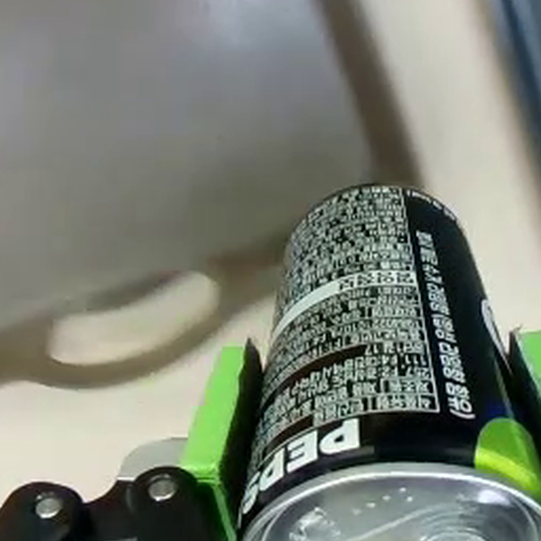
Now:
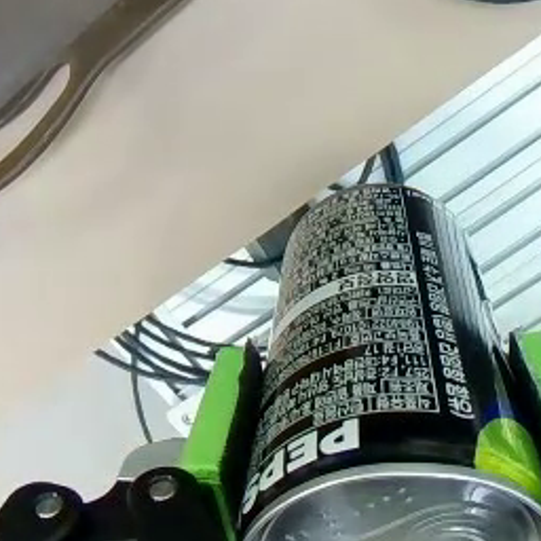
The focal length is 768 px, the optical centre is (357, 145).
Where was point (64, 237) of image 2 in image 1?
[133, 420]
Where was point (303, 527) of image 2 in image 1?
moved
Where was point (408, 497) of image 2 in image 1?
moved
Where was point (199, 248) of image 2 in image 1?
hidden
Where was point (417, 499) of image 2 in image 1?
moved
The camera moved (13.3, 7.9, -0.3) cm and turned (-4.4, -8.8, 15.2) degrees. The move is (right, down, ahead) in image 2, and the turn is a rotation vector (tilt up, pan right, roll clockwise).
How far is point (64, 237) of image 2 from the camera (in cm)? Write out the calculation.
Match in image 1: (133, 420)
Lens distortion: too large to triangulate
Depth ≈ 38.0 cm
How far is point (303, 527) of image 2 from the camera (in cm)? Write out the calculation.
Match in image 1: it moved, so can't triangulate
Depth ≈ 10.6 cm
